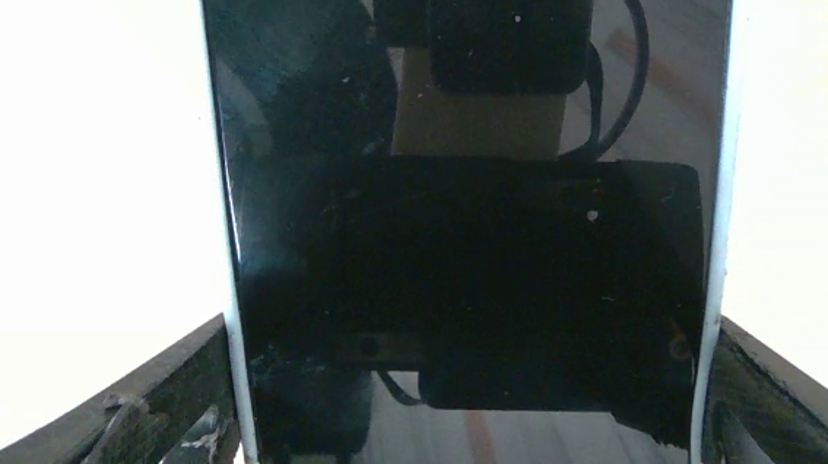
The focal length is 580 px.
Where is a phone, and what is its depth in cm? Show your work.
Position in the image: (465, 3)
Opposite edges: (221, 152), (732, 152)
Size in pixels = 732 - 221 = 511 px
True size ~ 7.0 cm
Depth = focal length * true size / size in pixels = 580 * 7.0 / 511 = 7.9 cm
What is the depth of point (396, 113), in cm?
7.7
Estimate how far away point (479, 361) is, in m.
0.084
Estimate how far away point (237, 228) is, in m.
0.081
